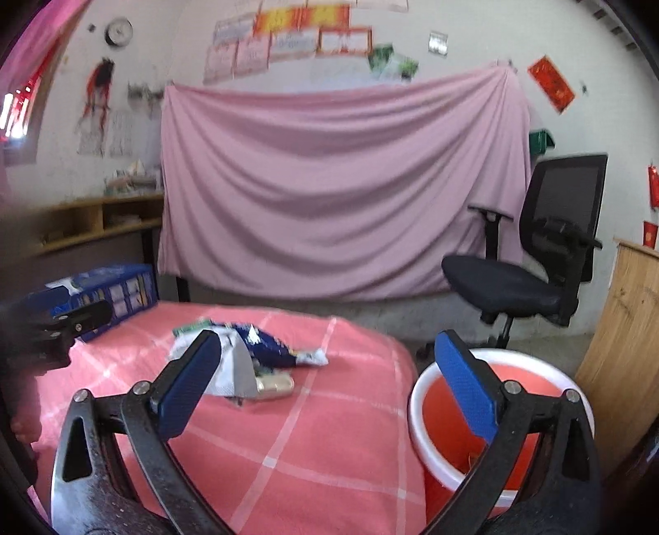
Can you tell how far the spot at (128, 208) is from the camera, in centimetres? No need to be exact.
Looks like 93 centimetres.
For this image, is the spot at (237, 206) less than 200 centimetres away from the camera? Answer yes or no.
Yes
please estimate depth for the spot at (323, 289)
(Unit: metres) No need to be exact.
Approximately 1.15 metres.
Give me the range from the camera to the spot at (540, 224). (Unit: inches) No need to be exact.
Estimated at 29 inches.
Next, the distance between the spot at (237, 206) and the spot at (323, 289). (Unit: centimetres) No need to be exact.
Around 55 centimetres, point to point.
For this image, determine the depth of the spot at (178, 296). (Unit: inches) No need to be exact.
53 inches.
